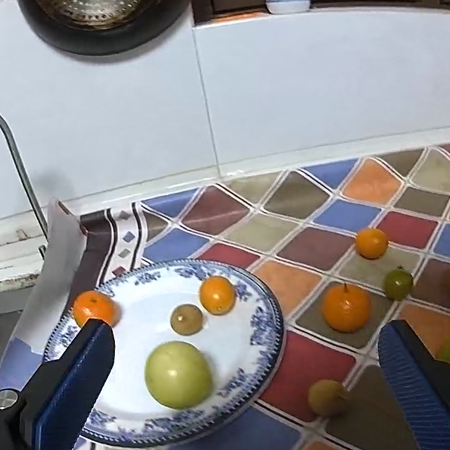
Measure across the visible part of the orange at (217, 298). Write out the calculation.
Real span ≈ 3.5 cm
Edge pixels: (217, 276), (217, 314)
Span in the image = 314 - 276 = 38 px
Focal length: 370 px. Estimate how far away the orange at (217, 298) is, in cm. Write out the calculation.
Distance from the camera = focal length × real span / span in the image = 370 × 3.5 / 38 = 34.1 cm
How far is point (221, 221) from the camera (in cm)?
48.2
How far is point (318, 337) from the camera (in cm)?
29.2
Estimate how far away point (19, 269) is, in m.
0.46
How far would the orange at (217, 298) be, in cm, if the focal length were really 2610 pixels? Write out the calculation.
Distance from the camera = focal length × real span / span in the image = 2610 × 3.5 / 38 = 240.4 cm
